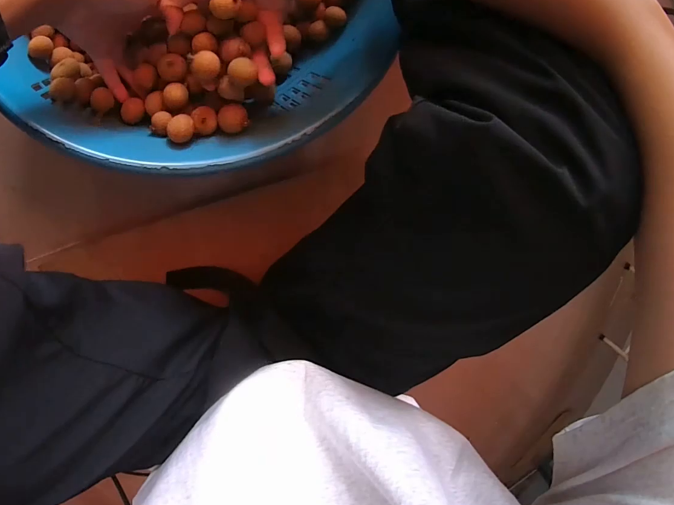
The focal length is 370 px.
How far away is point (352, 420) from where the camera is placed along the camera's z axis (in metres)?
0.189

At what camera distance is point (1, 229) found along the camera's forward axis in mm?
293

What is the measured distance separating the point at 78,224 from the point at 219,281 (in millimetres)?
177

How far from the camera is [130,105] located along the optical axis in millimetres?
248

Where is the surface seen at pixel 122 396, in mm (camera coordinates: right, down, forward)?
(-105, 77, 157)

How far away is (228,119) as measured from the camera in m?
0.261

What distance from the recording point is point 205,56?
22.3 cm

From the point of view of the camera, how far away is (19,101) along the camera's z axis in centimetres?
17.8

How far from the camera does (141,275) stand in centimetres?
38.4

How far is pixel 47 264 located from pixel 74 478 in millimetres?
328

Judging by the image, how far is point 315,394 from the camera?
213mm

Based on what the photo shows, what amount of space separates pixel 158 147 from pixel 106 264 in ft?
0.652

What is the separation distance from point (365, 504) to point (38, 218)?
413 millimetres

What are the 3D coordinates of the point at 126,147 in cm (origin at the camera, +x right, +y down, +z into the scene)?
(-15.0, -7.9, 23.3)

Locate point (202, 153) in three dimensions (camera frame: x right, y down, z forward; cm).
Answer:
(-9.7, -7.5, 25.6)

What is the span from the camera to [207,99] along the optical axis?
26.6 cm
